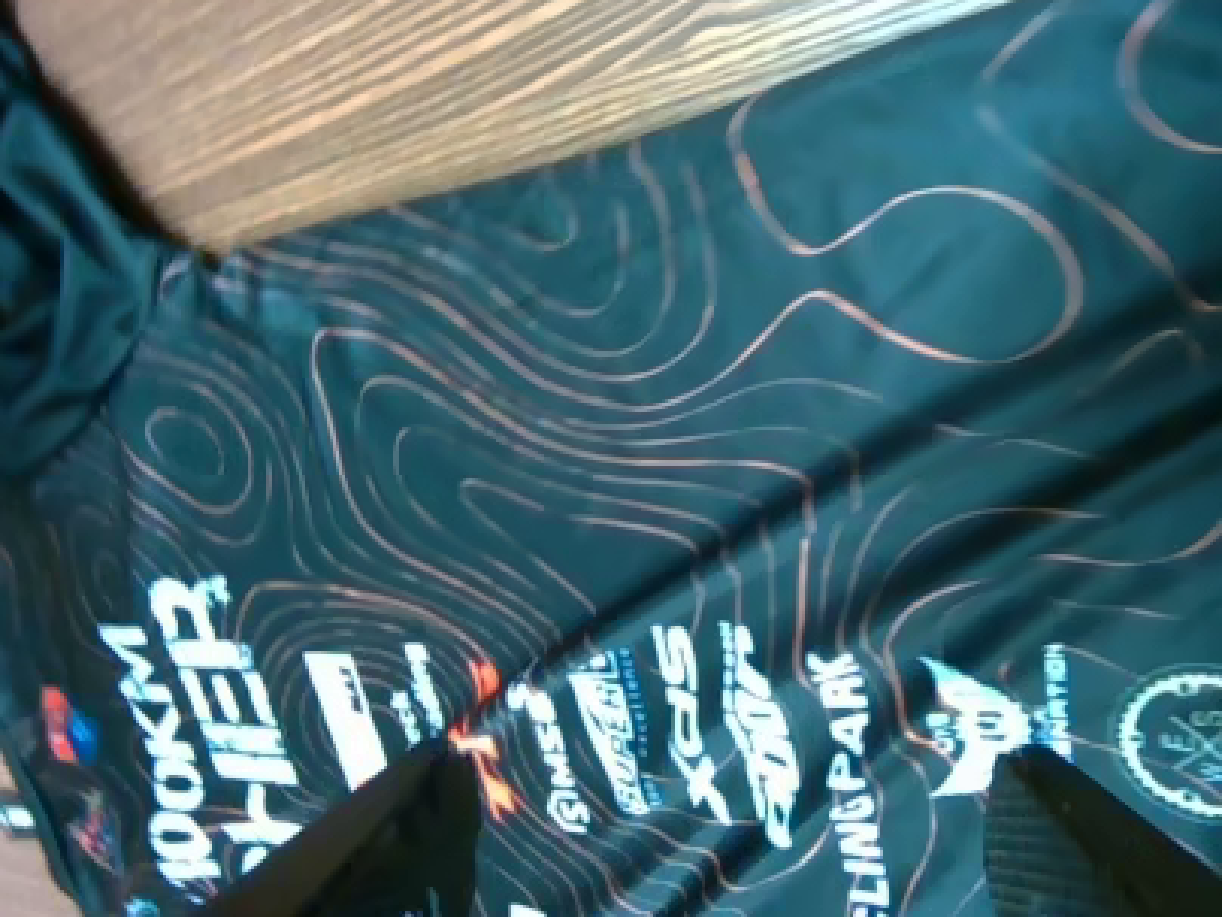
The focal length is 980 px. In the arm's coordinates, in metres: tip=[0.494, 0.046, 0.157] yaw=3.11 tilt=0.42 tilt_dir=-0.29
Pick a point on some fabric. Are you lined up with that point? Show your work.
Fabric: pixel (1072, 391)
Spot straight below the gripper: (999, 383)
Error right in the image ≈ 0.017 m
Error up in the image ≈ 0.000 m
Image right, in the arm's axes = (cos(yaw), sin(yaw)) = (cos(3.11), sin(3.11)) = (-1.000, 0.032)
Image up, in the arm's axes = (-sin(yaw), cos(yaw)) = (-0.032, -1.000)
Move = error right × image right + error up × image up = 0.017 × (-1.000, 0.032) + 0.000 × (-0.032, -1.000) = (-0.017, 0.001) m
Goal = tip + move = (0.494, 0.046) + (-0.017, 0.001) = (0.477, 0.047) m
Length of the move = √((-0.017)² + 0.001²) = 0.017 m
Lined up (within 0.02 m)? 0.017 < 0.02, so yes
